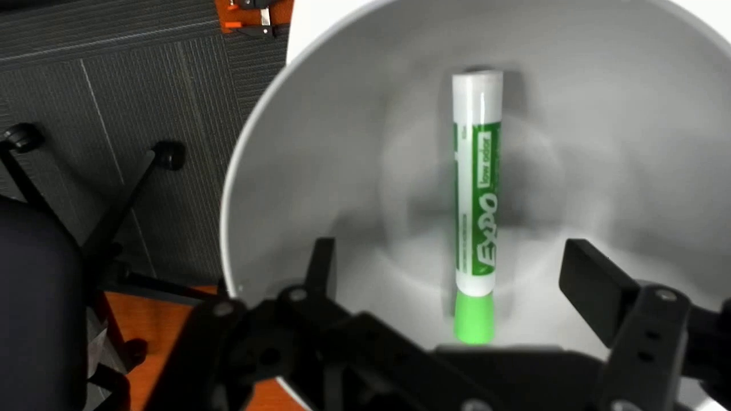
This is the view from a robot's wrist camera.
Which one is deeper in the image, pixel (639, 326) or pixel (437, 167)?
pixel (437, 167)
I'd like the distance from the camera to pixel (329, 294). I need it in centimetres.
13.0
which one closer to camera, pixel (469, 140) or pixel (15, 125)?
pixel (469, 140)
